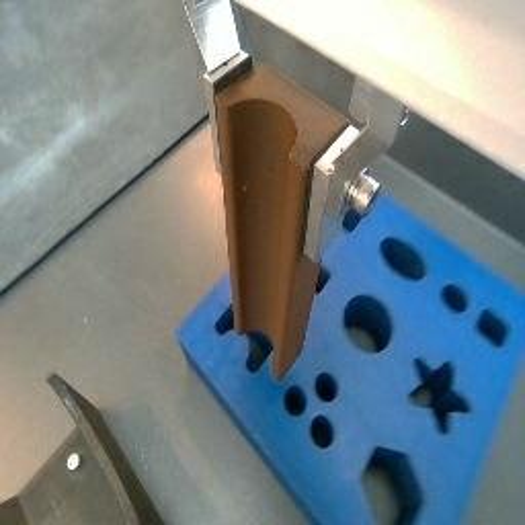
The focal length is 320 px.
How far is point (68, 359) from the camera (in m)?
0.328
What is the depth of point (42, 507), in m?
0.268
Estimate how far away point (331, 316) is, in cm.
28.1
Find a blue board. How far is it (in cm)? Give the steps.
Pixel: (407, 368)
Edges: (265, 458), (500, 279)
Apparent span = √((500 - 265)² + (458 - 279)²) = 295 px
Real span ≈ 24.2 cm
Distance from the camera = focal length × real span / apparent span = 320 × 24.2 / 295 = 26.3 cm
